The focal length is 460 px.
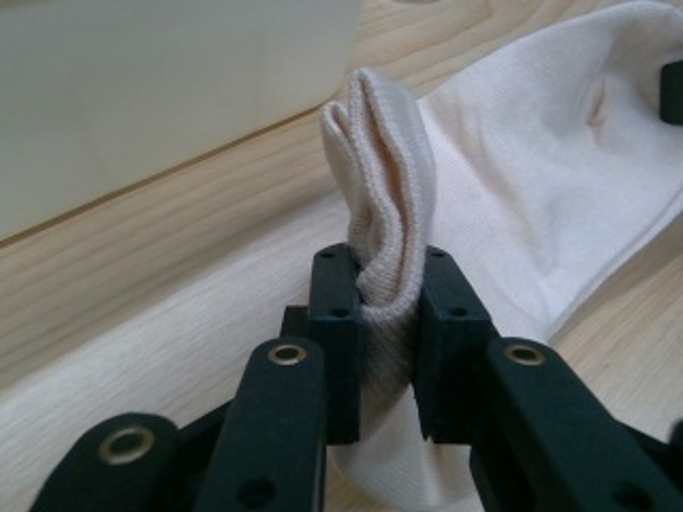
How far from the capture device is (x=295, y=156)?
0.588ft

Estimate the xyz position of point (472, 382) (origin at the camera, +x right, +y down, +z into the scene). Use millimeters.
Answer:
(22, 21, 77)

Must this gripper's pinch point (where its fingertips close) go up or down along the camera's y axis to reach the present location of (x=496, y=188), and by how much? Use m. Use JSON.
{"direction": "up", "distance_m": 0.028}

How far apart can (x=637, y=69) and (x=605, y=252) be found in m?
0.064

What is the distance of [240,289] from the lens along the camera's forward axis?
5.76 inches

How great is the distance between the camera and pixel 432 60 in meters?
0.228

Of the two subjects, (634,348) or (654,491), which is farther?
(634,348)

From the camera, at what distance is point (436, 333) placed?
7.7 centimetres

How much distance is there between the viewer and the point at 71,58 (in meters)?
0.106

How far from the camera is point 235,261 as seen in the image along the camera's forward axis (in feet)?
0.496

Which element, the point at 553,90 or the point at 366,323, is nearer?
the point at 366,323

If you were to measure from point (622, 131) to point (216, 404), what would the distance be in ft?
0.536

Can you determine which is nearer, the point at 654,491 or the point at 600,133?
the point at 654,491

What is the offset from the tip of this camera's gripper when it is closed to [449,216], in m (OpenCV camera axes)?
(0.023, -0.019, 0.018)

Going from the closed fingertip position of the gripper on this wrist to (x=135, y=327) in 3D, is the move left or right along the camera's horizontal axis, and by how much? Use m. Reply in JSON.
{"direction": "left", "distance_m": 0.068}

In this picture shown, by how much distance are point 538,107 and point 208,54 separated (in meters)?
0.101

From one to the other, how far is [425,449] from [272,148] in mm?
126

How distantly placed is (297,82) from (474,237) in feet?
0.290

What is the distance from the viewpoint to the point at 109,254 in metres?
0.144

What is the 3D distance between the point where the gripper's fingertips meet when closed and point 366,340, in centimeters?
2.6

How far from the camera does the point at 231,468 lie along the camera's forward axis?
5.1cm

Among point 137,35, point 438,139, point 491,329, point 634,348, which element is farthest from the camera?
point 634,348

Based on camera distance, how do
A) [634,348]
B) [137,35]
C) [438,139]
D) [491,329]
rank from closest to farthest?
[491,329], [137,35], [438,139], [634,348]

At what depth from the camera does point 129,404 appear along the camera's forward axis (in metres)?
0.123

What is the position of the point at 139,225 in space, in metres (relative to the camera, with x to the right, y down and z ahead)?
(-0.067, -0.010, 0.152)

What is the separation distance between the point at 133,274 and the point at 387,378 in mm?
91

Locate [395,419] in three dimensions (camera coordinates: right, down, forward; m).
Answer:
(0.011, 0.033, 0.093)
